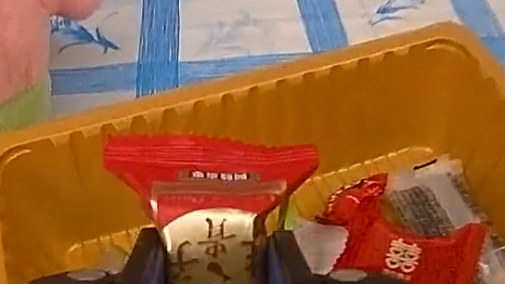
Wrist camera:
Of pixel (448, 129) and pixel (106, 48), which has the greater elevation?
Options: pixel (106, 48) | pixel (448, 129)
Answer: pixel (448, 129)
